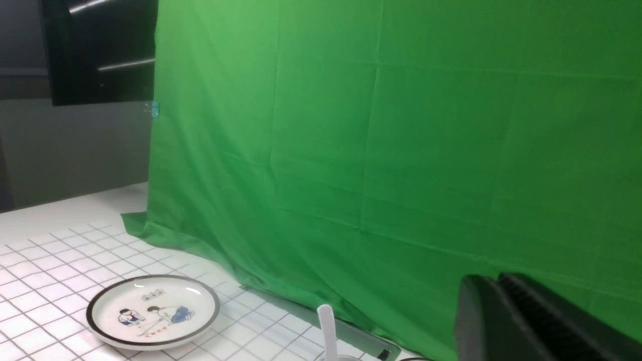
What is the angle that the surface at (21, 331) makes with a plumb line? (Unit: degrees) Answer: 90 deg
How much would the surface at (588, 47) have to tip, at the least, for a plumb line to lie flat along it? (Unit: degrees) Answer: 1 deg
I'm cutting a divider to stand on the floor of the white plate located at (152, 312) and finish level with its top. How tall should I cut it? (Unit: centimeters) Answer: 1.6 centimetres
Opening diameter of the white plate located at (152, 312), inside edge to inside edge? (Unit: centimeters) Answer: 17.7 centimetres
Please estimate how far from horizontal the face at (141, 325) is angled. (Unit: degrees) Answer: 1 deg
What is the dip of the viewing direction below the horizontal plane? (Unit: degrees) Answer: 17 deg
